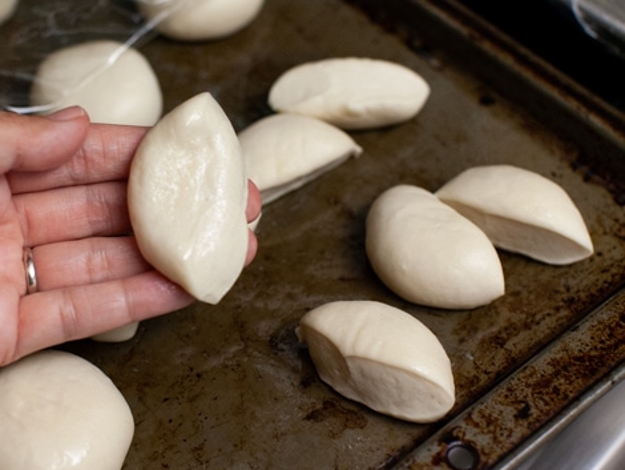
is the dough ball cut in half at [192, 200] closer than 0.2 m to the camera
Answer:
No.
Say which is nearer to the lens: point [157, 292] or point [145, 108]. Answer in a sentence.
Answer:
Of point [157, 292] and point [145, 108], the lower depth value goes to point [157, 292].
Estimate how far from the lens point [45, 216] is. Tell me briefly.
Answer:
Point [45, 216] lies at roughly 0.445 m from the camera.
What's the distance from my viewpoint to point [472, 187]? Tell me briefly.
Answer:
The depth of point [472, 187] is 0.483 m.
Can you estimate how far point [45, 216] is from the dough ball cut in half at [192, 200]? Answer in a sentence.
Answer:
The distance separating the dough ball cut in half at [192, 200] and point [45, 216] is roughly 0.059 m.
How far would I have to move to get from point [145, 108] to point [472, 187] in a straight line? Answer in a sentence.
Answer:
The direct distance between point [145, 108] and point [472, 187] works out to 0.145 m.
